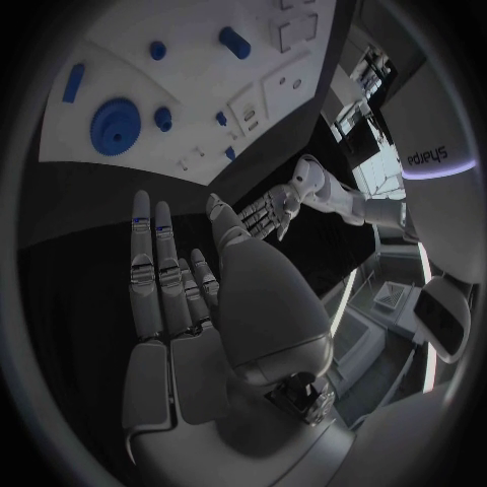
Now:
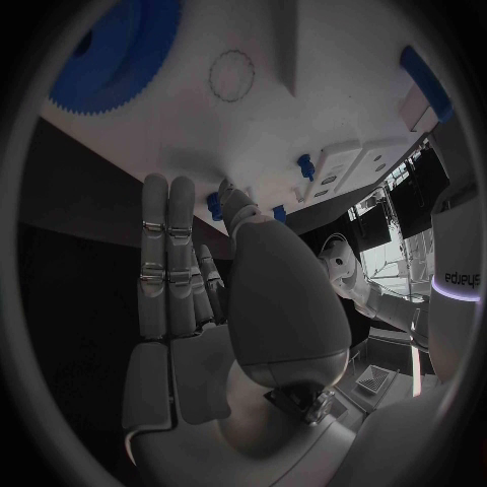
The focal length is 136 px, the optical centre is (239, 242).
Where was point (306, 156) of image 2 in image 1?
[220, 113]
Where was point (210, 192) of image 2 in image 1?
[174, 160]
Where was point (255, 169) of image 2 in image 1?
[192, 137]
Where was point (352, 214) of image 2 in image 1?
[338, 135]
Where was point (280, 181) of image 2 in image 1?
[213, 133]
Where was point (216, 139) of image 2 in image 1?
[164, 137]
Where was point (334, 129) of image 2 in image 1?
[224, 91]
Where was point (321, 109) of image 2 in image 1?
[206, 91]
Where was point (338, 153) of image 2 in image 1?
[238, 99]
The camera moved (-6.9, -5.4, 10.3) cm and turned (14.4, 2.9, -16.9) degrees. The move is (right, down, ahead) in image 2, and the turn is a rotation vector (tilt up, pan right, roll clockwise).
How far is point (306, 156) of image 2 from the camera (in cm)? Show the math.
In image 1: (220, 113)
Lens distortion: too large to triangulate
Depth ≈ 11.7 cm
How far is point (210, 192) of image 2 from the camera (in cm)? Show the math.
In image 1: (174, 160)
Lens distortion: too large to triangulate
Depth ≈ 13.3 cm
